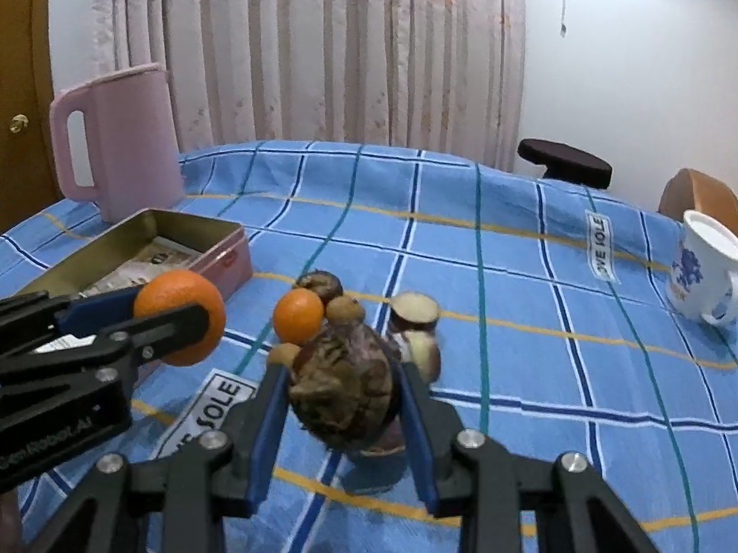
* **object width the wrinkly brown fruit near (341, 396):** 3.1 centimetres.
* **further back: the smaller orange near (299, 310) or the big orange near (181, 287):** The smaller orange.
* **camera range to the wrinkly brown fruit near (341, 396):** 9.8 centimetres.
